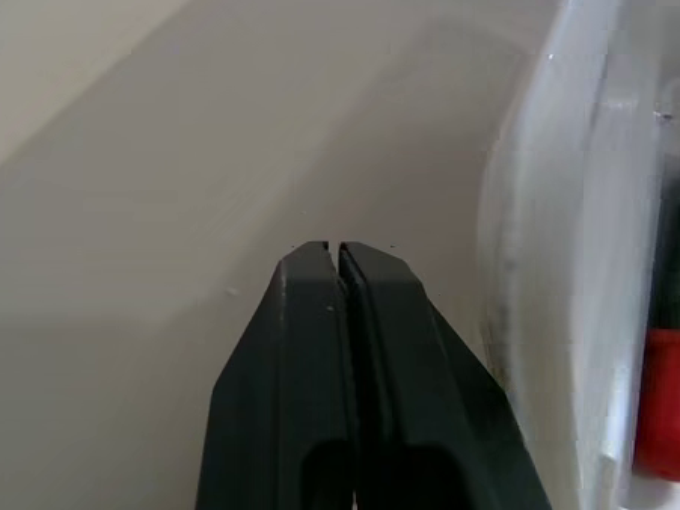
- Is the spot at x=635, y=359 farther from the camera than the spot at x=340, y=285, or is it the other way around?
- the spot at x=635, y=359
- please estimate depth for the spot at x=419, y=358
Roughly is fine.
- roughly 7 cm
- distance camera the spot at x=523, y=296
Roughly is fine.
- roughly 7 cm
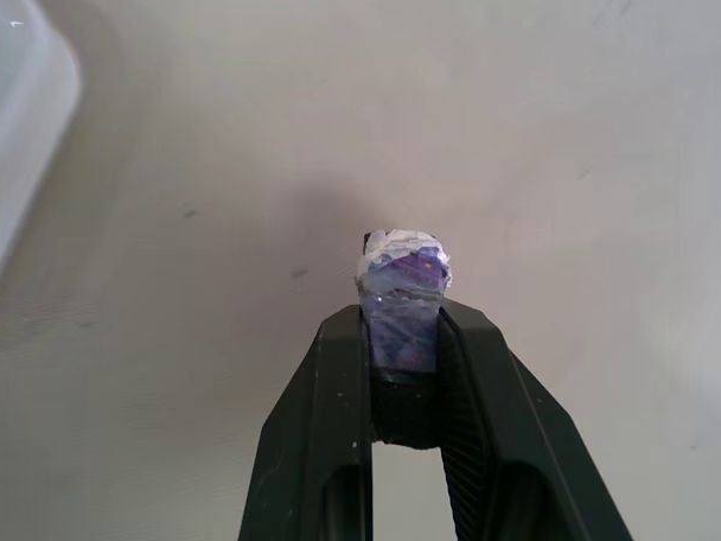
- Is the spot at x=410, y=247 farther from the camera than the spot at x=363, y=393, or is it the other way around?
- the spot at x=410, y=247
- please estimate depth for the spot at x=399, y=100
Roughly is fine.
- roughly 14 cm
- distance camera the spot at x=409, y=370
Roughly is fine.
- roughly 8 cm
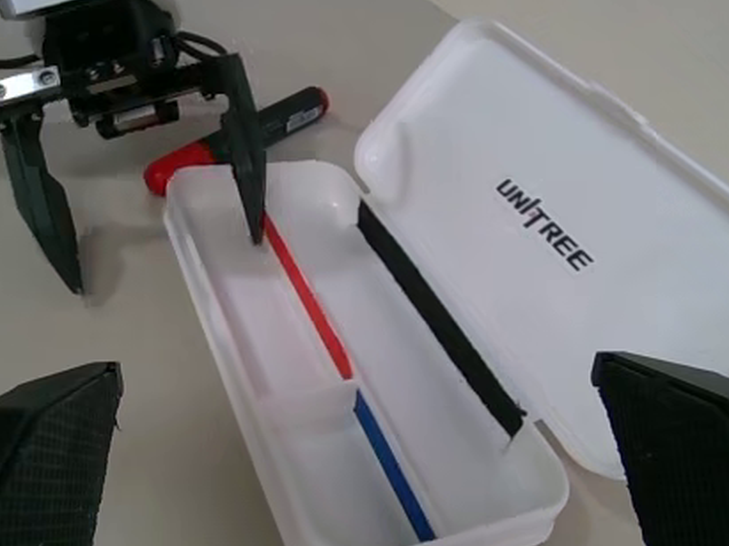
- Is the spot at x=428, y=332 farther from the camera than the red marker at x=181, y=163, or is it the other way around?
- the red marker at x=181, y=163
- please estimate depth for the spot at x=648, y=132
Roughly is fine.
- roughly 23 cm
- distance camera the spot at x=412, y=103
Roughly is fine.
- roughly 31 cm
